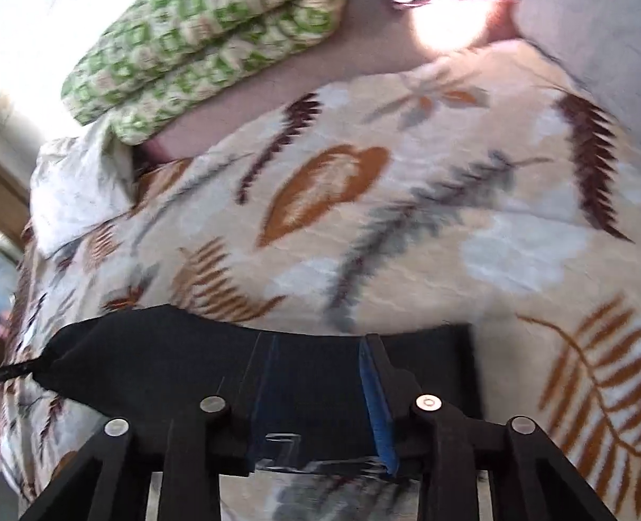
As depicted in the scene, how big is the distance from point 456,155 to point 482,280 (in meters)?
0.140

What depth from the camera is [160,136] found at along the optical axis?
0.559 meters

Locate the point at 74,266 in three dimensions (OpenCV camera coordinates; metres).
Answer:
(-0.549, 0.014, 0.577)

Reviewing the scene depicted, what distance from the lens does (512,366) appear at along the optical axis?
175 mm

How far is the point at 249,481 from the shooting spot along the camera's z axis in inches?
7.99

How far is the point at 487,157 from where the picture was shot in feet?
0.891

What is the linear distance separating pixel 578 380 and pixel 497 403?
0.188ft

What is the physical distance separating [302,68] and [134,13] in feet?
0.930

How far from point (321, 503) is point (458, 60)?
0.549 m

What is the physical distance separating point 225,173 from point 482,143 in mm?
361

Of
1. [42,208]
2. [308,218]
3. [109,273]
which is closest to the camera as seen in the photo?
[308,218]

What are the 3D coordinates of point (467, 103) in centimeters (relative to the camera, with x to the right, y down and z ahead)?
(17.6, -18.6, 32.7)

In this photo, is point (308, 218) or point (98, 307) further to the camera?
point (98, 307)

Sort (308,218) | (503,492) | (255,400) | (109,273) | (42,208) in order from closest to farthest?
(503,492) < (255,400) < (308,218) < (109,273) < (42,208)

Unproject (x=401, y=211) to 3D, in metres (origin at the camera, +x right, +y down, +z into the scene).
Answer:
(0.073, -0.044, 0.285)

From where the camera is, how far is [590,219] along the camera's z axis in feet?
0.636

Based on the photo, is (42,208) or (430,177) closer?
(430,177)

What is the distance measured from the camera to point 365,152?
1.168ft

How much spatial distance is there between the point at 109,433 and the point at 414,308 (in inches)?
8.30

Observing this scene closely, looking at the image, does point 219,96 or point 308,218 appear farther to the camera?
point 219,96

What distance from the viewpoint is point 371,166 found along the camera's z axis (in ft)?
1.105

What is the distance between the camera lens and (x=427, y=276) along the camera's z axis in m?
0.240

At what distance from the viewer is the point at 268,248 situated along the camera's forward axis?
0.338m
